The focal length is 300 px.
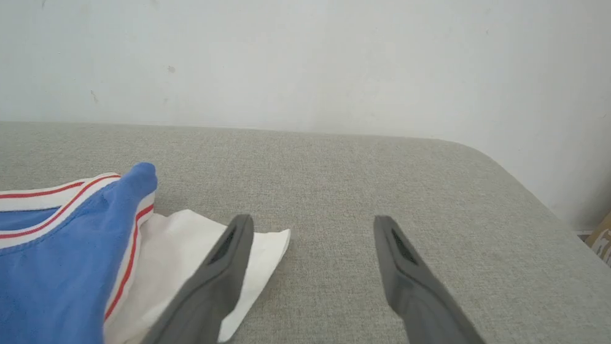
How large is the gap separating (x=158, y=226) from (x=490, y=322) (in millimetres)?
235

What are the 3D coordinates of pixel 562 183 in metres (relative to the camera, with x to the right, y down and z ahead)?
(0.563, 0.026, 0.636)

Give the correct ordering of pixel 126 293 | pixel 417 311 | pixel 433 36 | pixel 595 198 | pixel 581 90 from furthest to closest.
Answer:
pixel 595 198
pixel 581 90
pixel 433 36
pixel 126 293
pixel 417 311

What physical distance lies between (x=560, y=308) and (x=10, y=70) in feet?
2.343

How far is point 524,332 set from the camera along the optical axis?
181mm

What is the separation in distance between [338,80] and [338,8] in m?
0.101

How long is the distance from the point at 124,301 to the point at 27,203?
0.133m

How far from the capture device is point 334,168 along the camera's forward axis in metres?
0.329

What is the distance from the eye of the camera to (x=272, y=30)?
0.444 m

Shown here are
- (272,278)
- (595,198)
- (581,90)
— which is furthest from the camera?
(595,198)

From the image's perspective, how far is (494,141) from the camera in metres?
0.568

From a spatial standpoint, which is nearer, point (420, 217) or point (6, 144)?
point (420, 217)

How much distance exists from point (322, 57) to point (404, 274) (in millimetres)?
437

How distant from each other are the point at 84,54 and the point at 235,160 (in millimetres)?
320

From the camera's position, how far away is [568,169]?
0.613m

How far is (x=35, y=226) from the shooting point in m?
0.209

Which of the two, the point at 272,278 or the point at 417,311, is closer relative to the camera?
the point at 417,311

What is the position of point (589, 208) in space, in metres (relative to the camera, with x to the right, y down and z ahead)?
(0.679, 0.087, 0.684)

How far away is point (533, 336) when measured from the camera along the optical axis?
0.590 feet

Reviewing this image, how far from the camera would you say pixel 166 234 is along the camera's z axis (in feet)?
0.703

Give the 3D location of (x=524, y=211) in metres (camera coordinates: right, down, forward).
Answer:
(0.229, 0.041, 0.306)

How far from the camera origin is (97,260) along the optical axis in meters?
0.155

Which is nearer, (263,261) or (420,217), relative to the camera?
(263,261)
